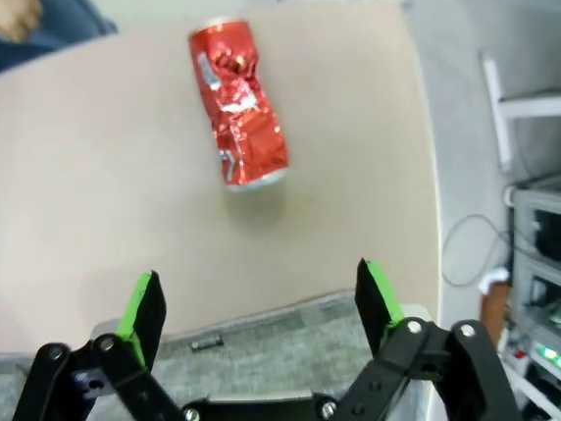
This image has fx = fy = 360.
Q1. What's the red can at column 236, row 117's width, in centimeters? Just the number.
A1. 4.8

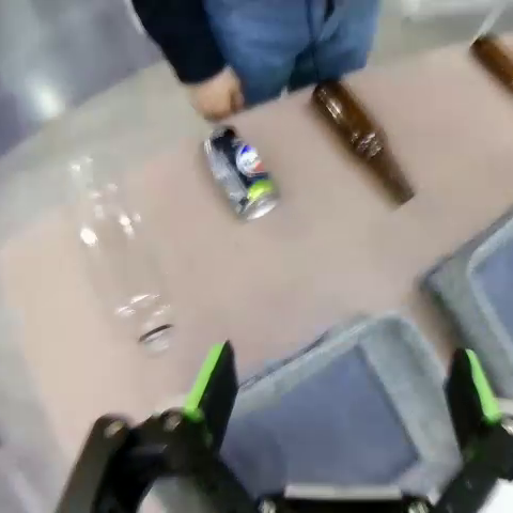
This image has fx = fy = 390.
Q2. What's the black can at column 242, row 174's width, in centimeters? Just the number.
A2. 5.8

